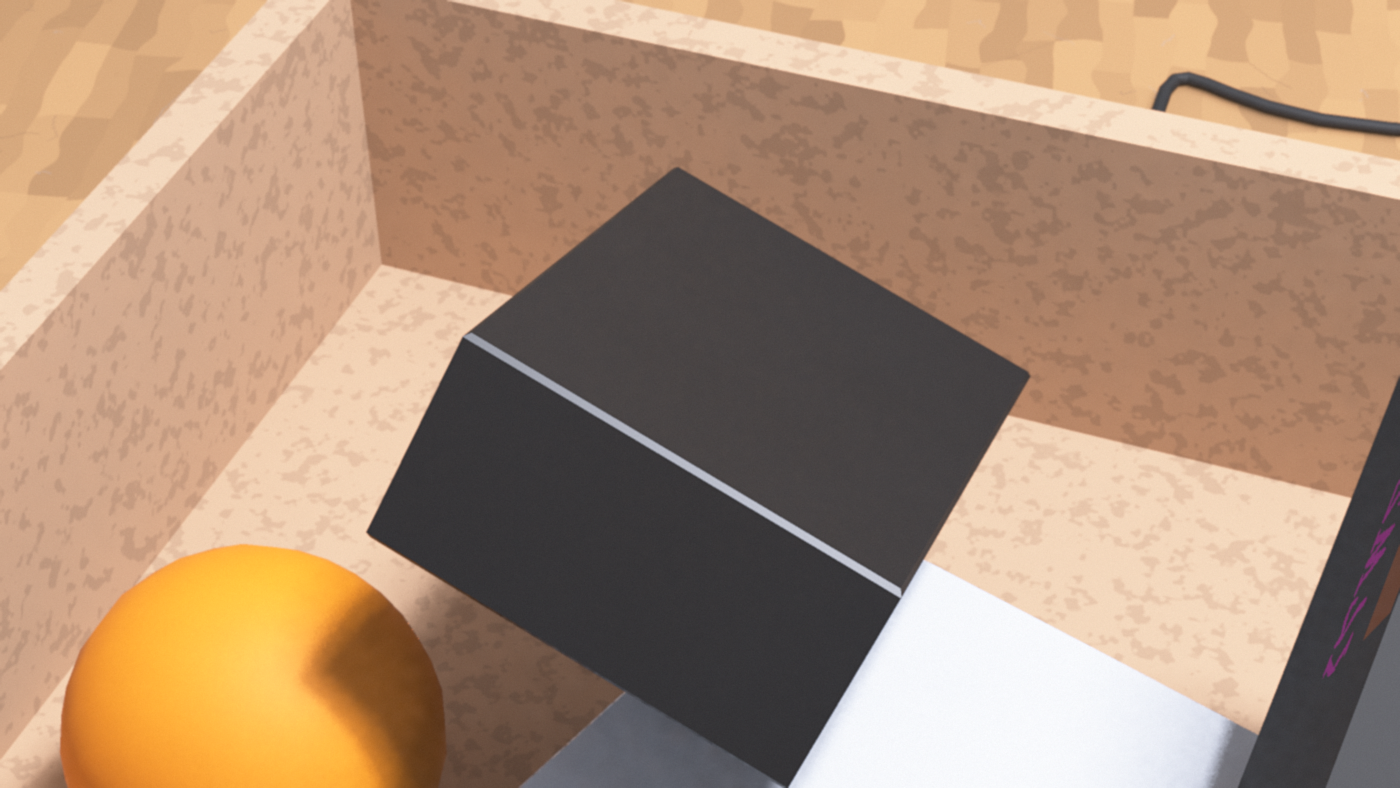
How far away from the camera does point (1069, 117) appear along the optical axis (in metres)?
0.525

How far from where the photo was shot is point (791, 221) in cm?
56.1

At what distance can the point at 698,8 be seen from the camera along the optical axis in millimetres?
690

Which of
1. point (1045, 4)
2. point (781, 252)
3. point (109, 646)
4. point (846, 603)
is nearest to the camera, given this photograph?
point (846, 603)

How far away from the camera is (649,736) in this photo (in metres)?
0.455

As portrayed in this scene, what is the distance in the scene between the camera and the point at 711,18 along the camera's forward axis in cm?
68.7

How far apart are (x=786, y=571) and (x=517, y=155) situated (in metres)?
0.200

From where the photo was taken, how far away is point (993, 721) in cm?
45.6

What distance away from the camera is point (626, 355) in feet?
1.374

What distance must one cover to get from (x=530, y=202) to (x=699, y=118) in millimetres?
49

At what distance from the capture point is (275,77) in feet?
1.791

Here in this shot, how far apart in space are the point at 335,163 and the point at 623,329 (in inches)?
6.68

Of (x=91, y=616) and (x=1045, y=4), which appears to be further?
(x=1045, y=4)

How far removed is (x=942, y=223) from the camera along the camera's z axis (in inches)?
21.53

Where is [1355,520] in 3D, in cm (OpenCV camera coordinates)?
(9.3, 1.8, 40.6)

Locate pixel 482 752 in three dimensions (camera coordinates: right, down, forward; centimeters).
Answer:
(-3.9, 6.4, 50.6)

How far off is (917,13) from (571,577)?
0.311m

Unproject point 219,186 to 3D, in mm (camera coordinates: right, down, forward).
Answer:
(-90, -39, 535)

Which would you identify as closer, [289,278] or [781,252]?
[781,252]

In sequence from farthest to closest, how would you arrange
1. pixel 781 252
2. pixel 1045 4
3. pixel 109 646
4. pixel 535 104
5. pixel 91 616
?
pixel 1045 4
pixel 535 104
pixel 91 616
pixel 781 252
pixel 109 646

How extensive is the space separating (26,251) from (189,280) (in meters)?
0.105

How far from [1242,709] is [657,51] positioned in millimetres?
165
